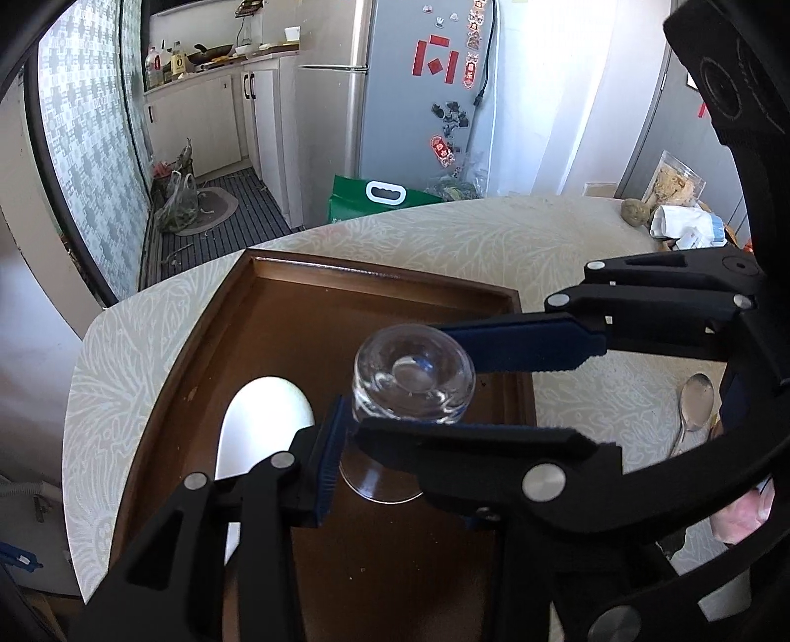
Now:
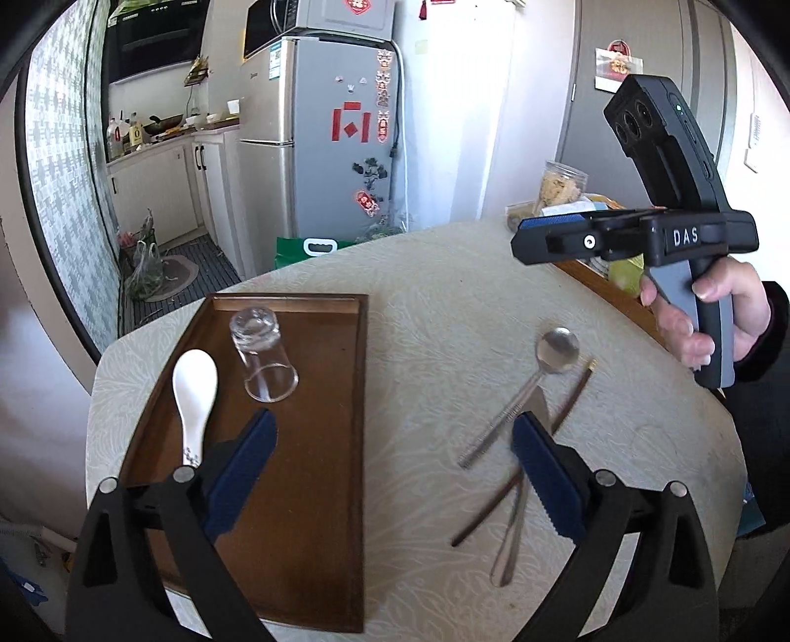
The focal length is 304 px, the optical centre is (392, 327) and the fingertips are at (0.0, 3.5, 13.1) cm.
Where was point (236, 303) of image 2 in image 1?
[291, 270]
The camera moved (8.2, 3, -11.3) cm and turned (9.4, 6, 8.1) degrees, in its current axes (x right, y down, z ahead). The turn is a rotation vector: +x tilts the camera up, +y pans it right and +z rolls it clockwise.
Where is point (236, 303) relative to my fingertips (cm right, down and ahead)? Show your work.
In image 1: (291, 270)
Lens distortion: significant, but it mostly cancels in the depth
Without the rotation = (291, 270) rotated by (-9.4, -6, -8.1) degrees = (252, 337)
Parallax in y = 337 - 303 = 34 px
Pixels from centre = 337 - 327 = 10 px
Depth = (focal length * move down - pixels from centre * move ahead) / parallax = (304 * 3 - 10 * (-11.3)) / 34 = (912 - (-113)) / 34 = 1025 / 34 = 30.1 cm
Right of the camera ≈ -17.1 cm
Down from the camera ≈ -2.6 cm
From the fingertips = (right, down, depth) - fingertips = (-17.1, -2.6, 30.1) - (0.0, 3.5, 13.1) = (-17.1, -6.1, 17.0) cm
Would closing now pinch that exact spot? no
